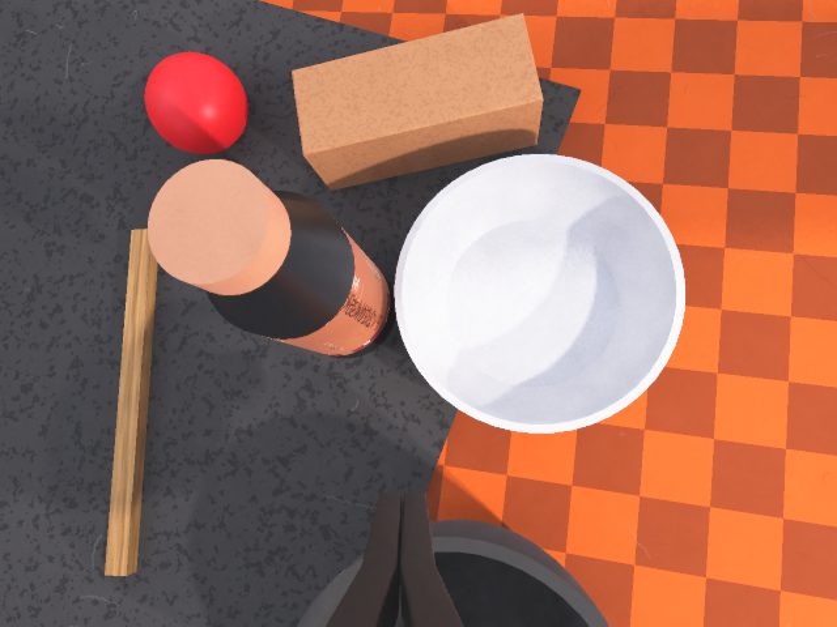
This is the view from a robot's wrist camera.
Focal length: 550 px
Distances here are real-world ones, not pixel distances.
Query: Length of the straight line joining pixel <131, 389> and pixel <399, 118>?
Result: around 0.17 m
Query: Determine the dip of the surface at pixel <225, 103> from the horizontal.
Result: around 66 deg
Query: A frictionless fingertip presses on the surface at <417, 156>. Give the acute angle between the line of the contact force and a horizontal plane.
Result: around 0 deg
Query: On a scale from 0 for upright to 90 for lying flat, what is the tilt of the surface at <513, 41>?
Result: around 90 deg
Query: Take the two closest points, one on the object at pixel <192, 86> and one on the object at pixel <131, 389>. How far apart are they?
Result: around 0.04 m
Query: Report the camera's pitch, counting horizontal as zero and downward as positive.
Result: around 77 deg
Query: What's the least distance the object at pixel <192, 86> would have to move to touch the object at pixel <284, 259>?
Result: around 0.07 m
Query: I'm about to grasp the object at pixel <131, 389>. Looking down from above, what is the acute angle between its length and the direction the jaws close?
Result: around 90 deg
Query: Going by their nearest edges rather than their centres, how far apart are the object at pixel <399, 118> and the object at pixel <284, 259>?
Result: around 0.03 m
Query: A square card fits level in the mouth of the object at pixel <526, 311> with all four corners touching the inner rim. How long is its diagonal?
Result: around 0.10 m
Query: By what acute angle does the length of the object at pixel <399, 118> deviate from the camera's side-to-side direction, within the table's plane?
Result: around 10 deg
